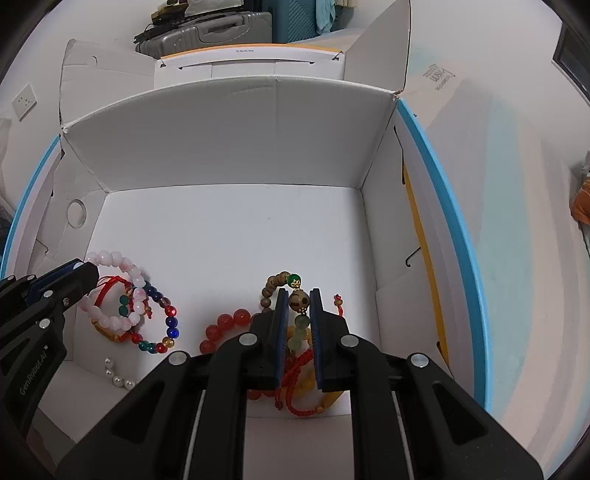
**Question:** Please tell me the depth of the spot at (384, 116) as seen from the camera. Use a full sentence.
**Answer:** The distance between the lens and the spot at (384, 116) is 0.156 m.

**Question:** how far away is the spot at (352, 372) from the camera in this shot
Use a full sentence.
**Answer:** In this image, the depth of the spot at (352, 372) is roughly 0.068 m.

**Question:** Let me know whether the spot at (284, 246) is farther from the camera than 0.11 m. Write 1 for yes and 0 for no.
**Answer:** 1

